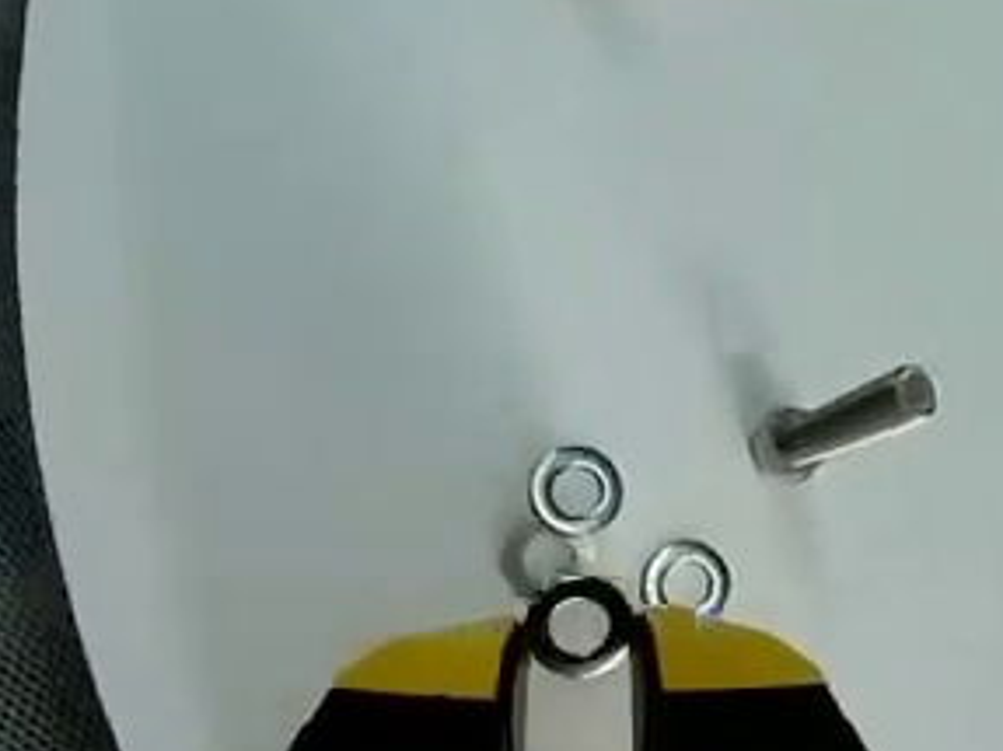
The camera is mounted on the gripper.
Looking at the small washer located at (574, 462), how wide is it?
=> 2.1 centimetres.
